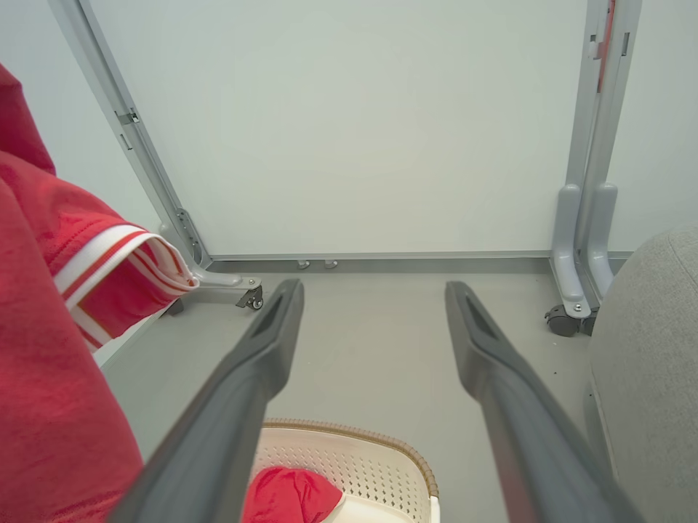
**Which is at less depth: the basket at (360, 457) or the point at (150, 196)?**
The basket at (360, 457)

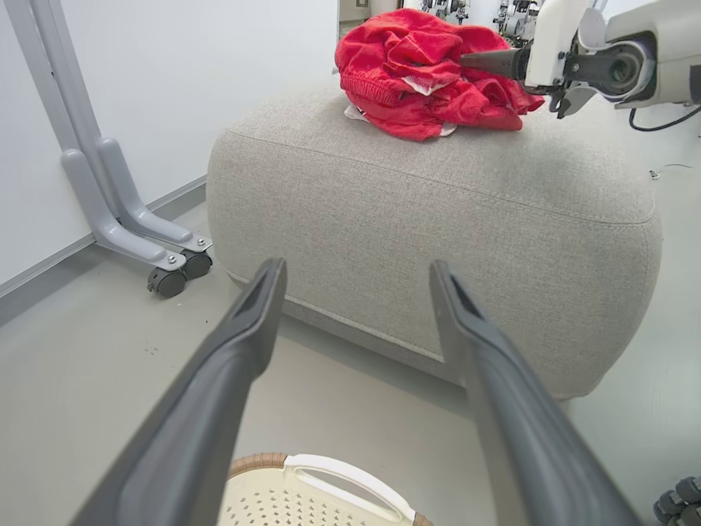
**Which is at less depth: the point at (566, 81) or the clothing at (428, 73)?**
The point at (566, 81)

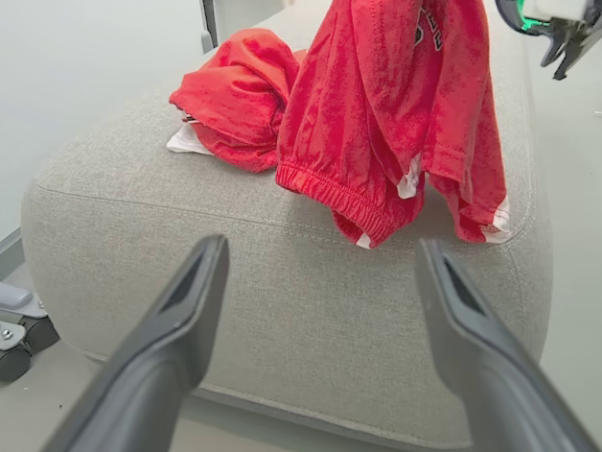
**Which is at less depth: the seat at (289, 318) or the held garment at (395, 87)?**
The held garment

